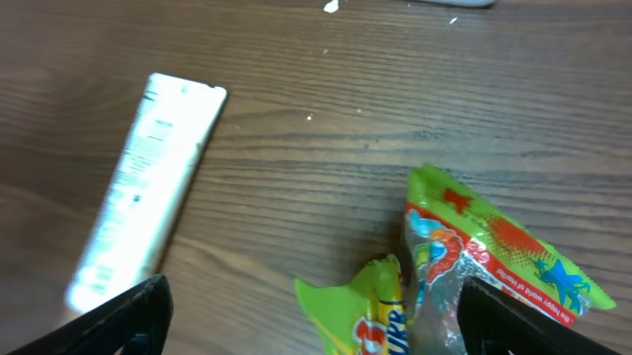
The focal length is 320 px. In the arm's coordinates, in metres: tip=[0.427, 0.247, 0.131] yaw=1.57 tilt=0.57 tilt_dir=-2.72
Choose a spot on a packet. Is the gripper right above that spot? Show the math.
Packet: pixel (466, 241)
Where the gripper would land: (362, 241)
Offset right in the image ≈ 0.057 m
Offset up in the image ≈ 0.009 m
Image right, in the arm's axes = (cos(yaw), sin(yaw)) = (cos(1.57), sin(1.57)) = (0.001, 1.000)
Image up, in the arm's axes = (-sin(yaw), cos(yaw)) = (-1.000, 0.001)
Move = offset right × image right + offset up × image up = 0.057 × (0.001, 1.000) + 0.009 × (-1.000, 0.001) = (-0.009, 0.057) m
Target = tip + move = (0.427, 0.247) + (-0.009, 0.057) = (0.418, 0.304) m
Distance to move = √((-0.009)² + 0.057²) = 0.058 m
Lined up (within 0.02 m)? 0.058 ≥ 0.02, so no
